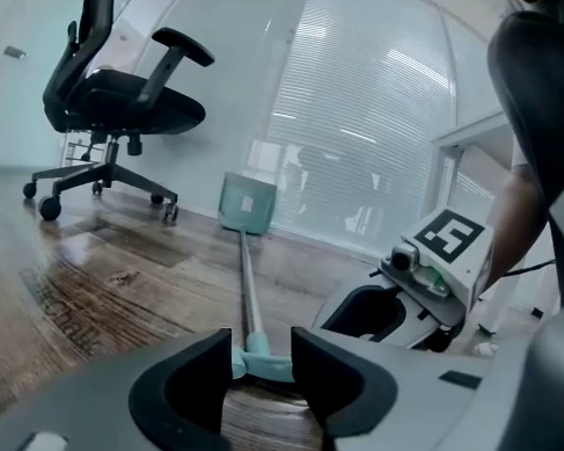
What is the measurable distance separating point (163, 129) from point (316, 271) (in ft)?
2.603

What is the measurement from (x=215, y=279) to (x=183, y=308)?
3.60 inches

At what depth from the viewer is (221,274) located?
0.287 m

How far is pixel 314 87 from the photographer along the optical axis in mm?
817

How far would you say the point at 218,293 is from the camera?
0.226m

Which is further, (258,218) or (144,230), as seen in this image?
(258,218)

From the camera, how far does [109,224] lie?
1.091 feet

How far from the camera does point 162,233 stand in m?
0.394

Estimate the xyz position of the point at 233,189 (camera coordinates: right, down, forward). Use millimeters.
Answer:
(-211, -161, 742)

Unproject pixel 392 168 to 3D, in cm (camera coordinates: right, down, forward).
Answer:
(57.7, -30.4, 84.2)

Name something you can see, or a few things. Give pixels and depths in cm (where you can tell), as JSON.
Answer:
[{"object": "black office chair", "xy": [119, 100]}, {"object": "teal grip", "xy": [262, 362]}, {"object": "teal pan", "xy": [246, 201], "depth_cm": 76.0}, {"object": "long metal rod", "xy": [246, 284]}]

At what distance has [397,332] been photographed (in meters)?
0.112

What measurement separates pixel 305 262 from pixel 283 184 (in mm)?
465

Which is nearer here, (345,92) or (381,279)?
(381,279)

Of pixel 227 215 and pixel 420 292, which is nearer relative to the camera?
pixel 420 292

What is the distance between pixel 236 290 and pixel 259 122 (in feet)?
2.846

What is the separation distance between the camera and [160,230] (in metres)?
0.419

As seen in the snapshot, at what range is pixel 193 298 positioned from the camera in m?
0.197
